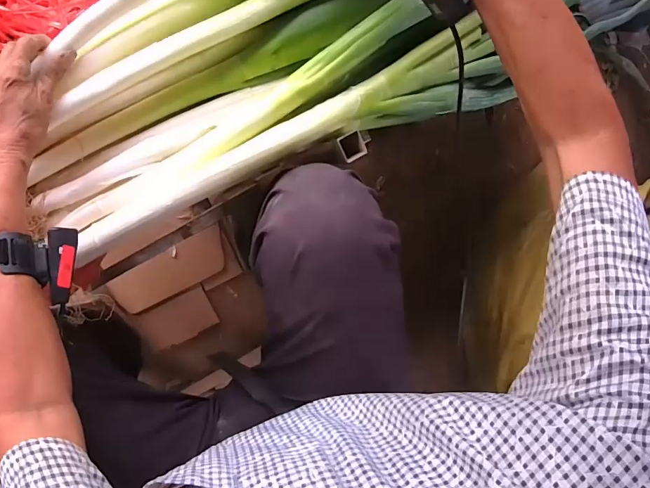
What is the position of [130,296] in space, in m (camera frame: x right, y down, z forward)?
(-0.346, 0.102, 0.719)

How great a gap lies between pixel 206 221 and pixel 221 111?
0.235 meters

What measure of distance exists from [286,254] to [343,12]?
0.259m

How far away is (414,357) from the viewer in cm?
98.2

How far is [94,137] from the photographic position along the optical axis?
404 mm

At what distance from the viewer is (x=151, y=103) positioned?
15.92 inches

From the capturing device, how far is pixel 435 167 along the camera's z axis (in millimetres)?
915

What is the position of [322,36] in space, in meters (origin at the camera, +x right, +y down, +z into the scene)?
(0.003, -0.217, 0.419)

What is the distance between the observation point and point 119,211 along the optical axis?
393mm

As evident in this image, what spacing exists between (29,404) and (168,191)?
234 mm

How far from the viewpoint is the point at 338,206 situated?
358mm

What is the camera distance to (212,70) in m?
0.412

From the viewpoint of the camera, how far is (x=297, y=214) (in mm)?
357

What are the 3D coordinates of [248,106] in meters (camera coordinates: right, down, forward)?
(-0.072, -0.133, 0.398)

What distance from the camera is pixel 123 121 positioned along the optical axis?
0.406 meters

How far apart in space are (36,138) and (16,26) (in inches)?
19.34
